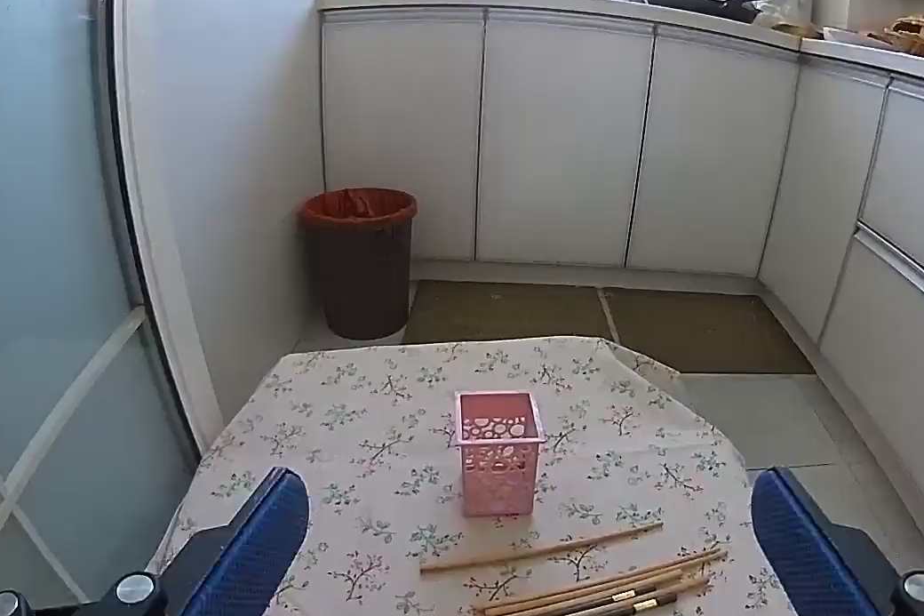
(1) Before I pick it up, is the pink perforated holder located at (500, 425) wider than 28 mm? Return a boolean.
Solution: True
(2) Say the depth of the long chopstick located at (624, 533). Use millimeters. Just the number.
Solution: 500
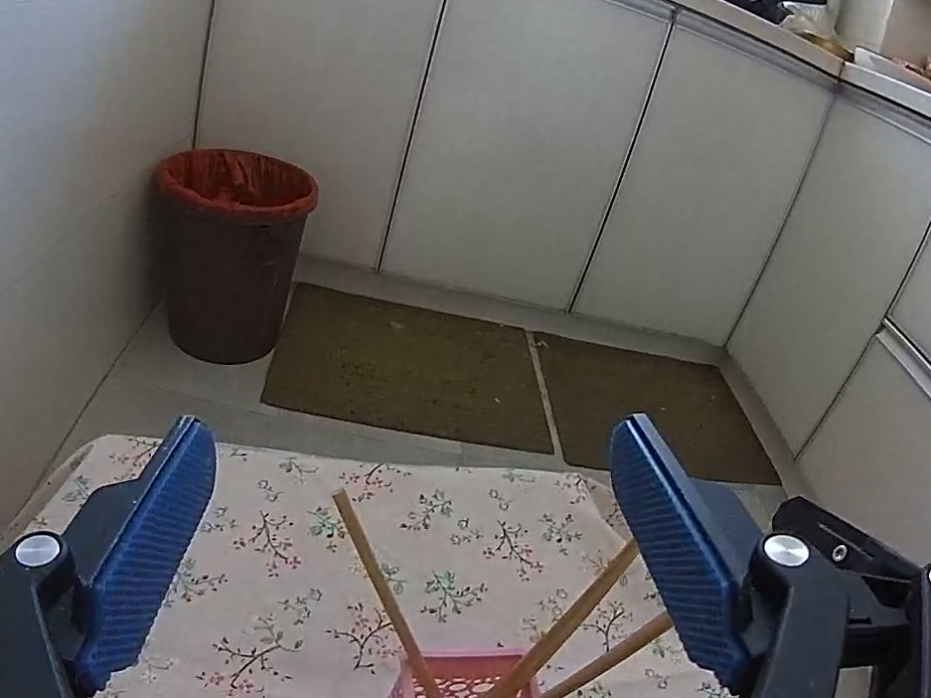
(3) Say the depth of the dark bin located at (235, 211). Use millimeters. Just the number.
Solution: 854
